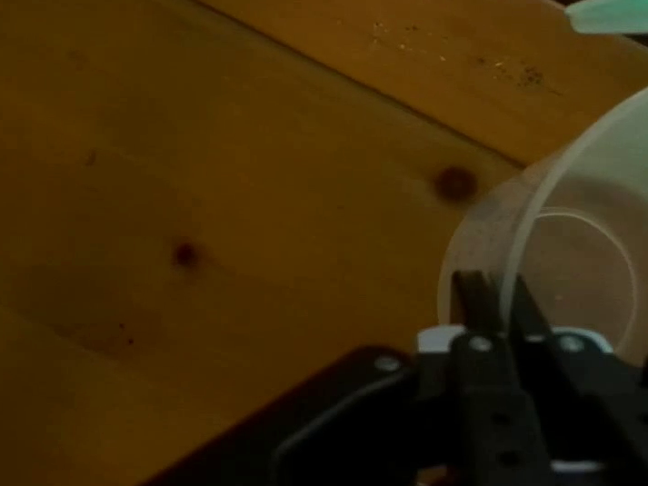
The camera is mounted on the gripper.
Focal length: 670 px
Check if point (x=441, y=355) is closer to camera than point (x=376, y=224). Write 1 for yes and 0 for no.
1
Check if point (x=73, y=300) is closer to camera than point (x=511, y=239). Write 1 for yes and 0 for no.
0
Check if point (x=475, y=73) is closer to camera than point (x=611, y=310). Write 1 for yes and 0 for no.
0
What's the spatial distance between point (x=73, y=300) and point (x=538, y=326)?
22.2 centimetres
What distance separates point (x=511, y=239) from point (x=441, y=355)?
3.4 centimetres
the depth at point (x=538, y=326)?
13.5 centimetres
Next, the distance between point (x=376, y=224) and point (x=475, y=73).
8.7 centimetres
